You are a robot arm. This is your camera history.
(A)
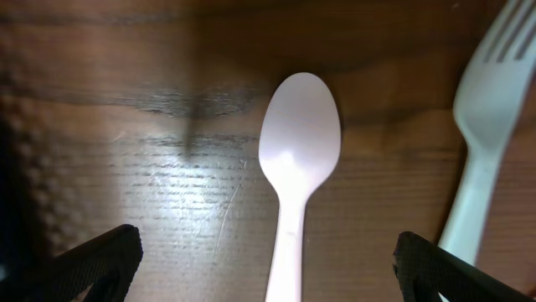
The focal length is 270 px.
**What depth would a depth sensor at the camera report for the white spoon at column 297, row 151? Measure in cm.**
11.9cm.

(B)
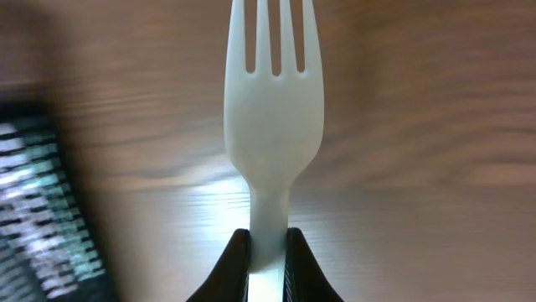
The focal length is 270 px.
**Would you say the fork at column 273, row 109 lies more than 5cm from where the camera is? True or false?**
True.

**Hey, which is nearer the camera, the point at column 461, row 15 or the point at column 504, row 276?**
The point at column 461, row 15.

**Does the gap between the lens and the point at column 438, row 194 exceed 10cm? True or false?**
True.

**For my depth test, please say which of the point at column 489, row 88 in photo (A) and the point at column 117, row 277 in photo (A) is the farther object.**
The point at column 489, row 88 in photo (A).

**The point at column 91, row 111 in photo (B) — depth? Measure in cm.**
24.2cm.

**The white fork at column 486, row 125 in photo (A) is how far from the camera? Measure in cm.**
11.5cm.

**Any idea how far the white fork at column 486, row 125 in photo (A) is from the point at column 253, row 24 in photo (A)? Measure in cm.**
10.7cm.

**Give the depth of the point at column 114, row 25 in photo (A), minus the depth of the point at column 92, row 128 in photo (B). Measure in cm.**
-14.9cm.

